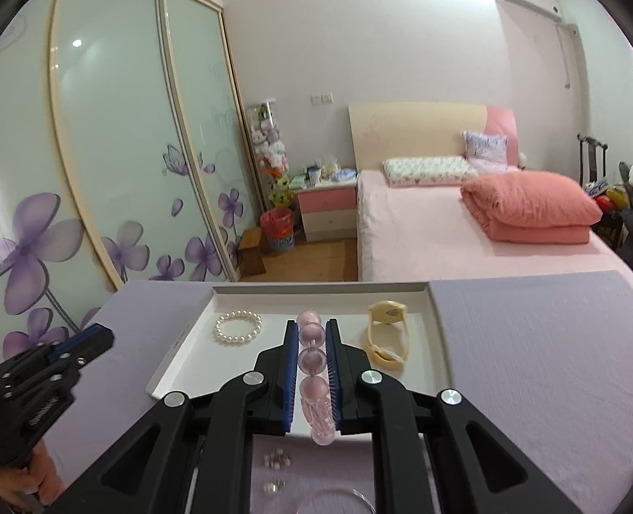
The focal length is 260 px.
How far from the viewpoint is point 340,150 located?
2.03m

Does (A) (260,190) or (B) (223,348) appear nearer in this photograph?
(B) (223,348)

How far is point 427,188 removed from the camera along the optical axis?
1547 mm

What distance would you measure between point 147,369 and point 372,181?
1.76m

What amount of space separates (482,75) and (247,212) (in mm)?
2373

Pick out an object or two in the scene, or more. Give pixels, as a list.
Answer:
- clear bangle (334,511)
- pink bead bracelet (311,360)

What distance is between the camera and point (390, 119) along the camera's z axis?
177.7cm

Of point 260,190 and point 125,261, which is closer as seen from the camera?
point 125,261

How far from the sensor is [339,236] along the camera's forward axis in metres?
2.05

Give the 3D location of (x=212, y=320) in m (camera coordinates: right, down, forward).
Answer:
(-0.161, 0.097, 0.369)

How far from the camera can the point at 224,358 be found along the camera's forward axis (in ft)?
0.99

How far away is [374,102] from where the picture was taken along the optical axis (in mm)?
1762

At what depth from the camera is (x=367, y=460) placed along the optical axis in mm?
175

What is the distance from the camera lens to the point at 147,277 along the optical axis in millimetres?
1011

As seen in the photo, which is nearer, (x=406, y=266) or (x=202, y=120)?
(x=406, y=266)

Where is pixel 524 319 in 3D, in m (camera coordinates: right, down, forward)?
(0.288, 0.083, 0.264)

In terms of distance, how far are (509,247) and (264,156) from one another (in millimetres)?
1802

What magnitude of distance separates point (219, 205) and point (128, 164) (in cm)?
77.7
